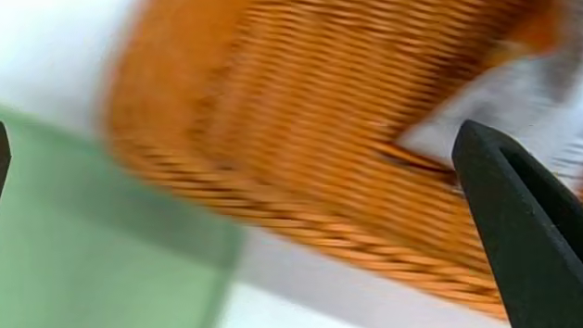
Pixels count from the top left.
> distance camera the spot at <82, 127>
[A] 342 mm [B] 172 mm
[A]
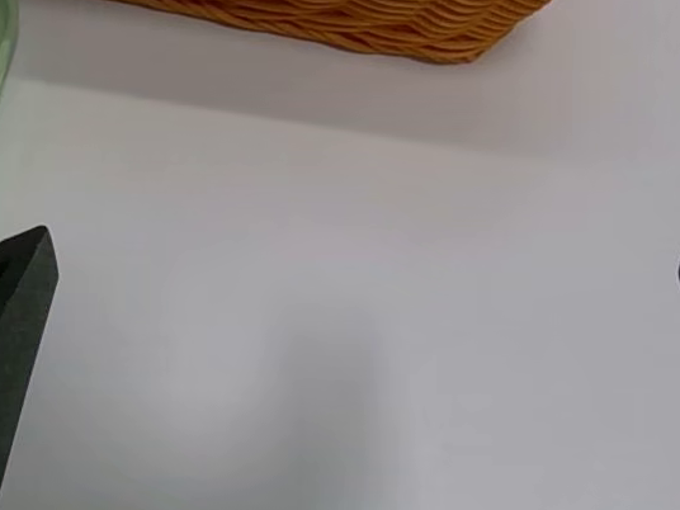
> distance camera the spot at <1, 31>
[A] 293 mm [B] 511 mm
[A]
